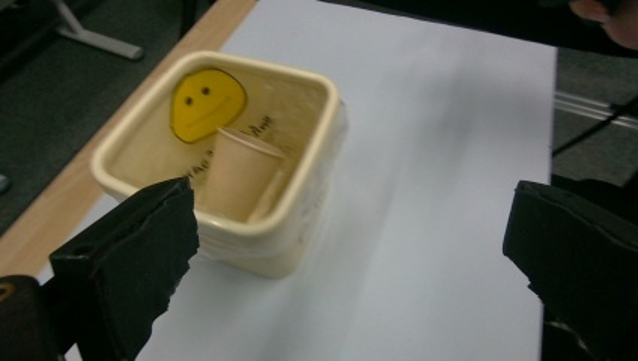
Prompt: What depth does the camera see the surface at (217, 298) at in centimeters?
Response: 33.3 centimetres

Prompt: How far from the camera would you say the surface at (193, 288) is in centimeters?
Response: 33.9 centimetres

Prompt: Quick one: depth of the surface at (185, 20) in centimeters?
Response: 152.0 centimetres

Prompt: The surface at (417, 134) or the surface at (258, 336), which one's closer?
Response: The surface at (258, 336)

